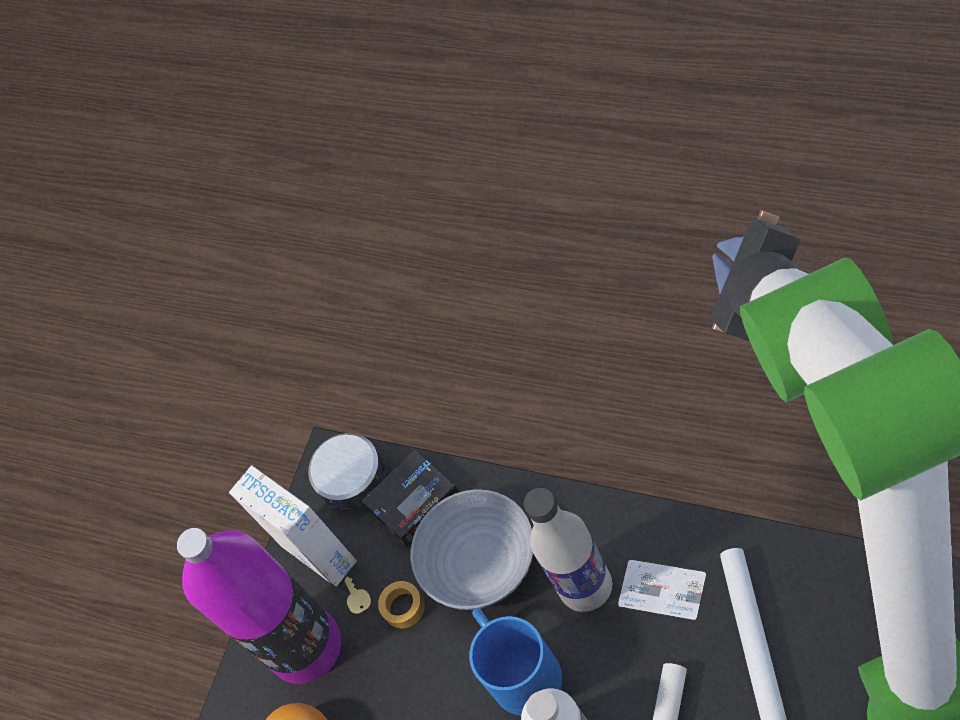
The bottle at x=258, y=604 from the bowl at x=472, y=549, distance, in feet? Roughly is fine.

1 foot

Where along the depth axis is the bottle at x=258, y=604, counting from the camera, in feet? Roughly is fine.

5 feet

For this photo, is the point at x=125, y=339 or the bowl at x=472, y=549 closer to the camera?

The bowl at x=472, y=549

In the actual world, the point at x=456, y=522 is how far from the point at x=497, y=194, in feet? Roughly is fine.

5 feet

